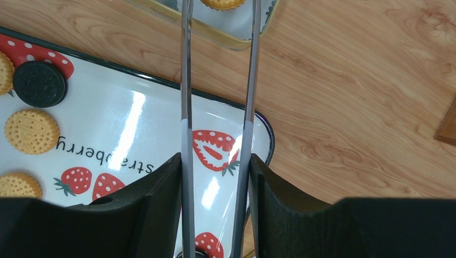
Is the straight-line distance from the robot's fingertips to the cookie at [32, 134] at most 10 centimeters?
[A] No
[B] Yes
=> A
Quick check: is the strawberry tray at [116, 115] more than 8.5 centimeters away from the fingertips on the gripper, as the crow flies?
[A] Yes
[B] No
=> A
